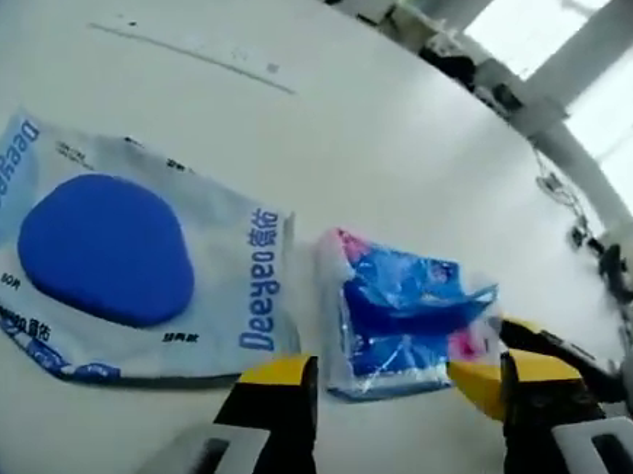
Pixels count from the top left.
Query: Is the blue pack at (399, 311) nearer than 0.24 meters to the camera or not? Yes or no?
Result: yes
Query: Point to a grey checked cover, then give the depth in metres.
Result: I don't see the grey checked cover anywhere in the frame.
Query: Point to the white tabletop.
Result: (341, 144)
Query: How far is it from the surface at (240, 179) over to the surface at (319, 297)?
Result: Around 0.098 meters, point to point.
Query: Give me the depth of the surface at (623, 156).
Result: Somewhere near 1.257 meters.
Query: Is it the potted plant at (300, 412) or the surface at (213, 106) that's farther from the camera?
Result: I don't see the potted plant anywhere in the frame.
